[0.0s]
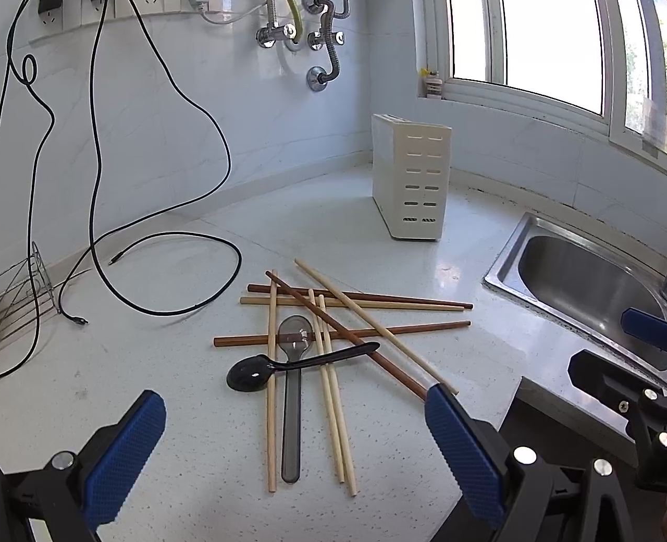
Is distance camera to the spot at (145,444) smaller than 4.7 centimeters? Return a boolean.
false

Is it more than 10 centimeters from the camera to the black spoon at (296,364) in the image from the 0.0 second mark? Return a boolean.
true

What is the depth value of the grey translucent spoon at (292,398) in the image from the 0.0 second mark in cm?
approximately 22.7 centimeters

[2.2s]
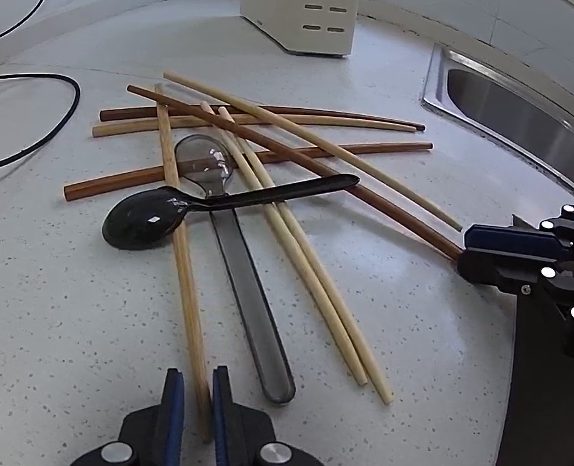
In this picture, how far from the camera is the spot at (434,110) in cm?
approximately 33.4 centimeters

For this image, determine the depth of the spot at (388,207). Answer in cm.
approximately 19.5 centimeters

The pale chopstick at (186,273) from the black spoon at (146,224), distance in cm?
approximately 2.9 centimeters

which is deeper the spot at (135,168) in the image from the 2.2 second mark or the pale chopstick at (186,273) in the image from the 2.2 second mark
the spot at (135,168) in the image from the 2.2 second mark

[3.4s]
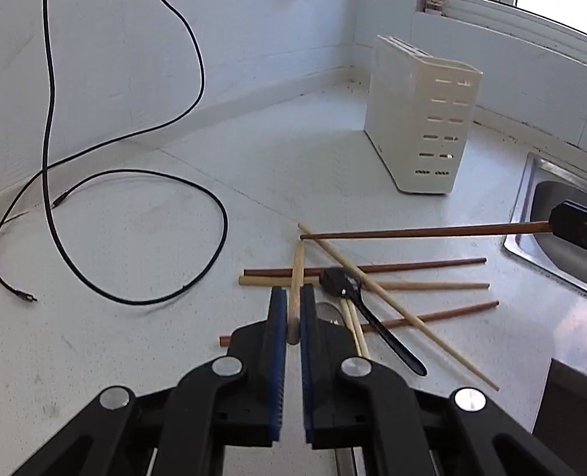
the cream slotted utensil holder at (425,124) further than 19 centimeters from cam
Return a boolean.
true

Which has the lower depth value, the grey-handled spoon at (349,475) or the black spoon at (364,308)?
the grey-handled spoon

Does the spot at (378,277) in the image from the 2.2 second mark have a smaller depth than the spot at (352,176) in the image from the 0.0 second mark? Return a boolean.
true

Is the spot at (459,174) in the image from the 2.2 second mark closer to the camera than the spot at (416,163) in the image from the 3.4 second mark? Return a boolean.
true

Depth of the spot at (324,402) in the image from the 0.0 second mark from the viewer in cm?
approximately 22.7 centimeters

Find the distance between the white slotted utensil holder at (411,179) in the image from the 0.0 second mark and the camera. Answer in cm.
approximately 41.2 centimeters

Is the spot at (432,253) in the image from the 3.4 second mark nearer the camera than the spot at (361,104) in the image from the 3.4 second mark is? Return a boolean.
true

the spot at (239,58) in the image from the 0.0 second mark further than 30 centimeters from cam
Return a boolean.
true

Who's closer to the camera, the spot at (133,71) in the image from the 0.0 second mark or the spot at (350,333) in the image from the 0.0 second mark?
the spot at (350,333) in the image from the 0.0 second mark

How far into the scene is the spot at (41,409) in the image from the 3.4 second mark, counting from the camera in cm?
approximately 19.5 centimeters

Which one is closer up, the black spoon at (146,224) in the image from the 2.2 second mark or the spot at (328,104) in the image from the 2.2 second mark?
the black spoon at (146,224) in the image from the 2.2 second mark

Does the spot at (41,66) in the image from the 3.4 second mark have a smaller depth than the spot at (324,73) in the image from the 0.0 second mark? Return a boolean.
true

